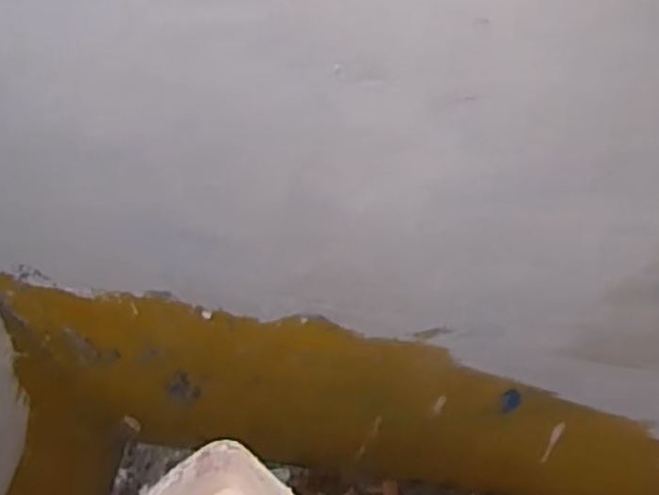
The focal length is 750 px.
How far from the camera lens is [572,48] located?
1.685 feet

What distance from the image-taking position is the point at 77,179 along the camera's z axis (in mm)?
764

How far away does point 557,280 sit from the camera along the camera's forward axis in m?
0.777

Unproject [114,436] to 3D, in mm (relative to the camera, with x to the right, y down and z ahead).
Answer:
(-413, 367, 1457)

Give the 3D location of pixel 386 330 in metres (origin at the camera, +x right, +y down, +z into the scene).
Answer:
(0.070, 0.102, 0.914)

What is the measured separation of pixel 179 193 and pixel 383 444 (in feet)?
2.474

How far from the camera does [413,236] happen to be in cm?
73.0

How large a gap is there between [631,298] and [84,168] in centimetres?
57.5

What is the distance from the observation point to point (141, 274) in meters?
0.923

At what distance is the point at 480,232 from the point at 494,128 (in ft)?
0.493

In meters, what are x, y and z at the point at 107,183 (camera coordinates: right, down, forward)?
(-0.221, -0.064, 0.757)

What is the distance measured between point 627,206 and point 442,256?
19.4 centimetres

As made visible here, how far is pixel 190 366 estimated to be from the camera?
119.1 centimetres

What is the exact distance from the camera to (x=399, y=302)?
855 millimetres

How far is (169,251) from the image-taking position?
85.0cm

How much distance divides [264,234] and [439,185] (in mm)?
204

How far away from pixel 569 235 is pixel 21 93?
51.0 centimetres

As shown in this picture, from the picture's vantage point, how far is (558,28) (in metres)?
0.501
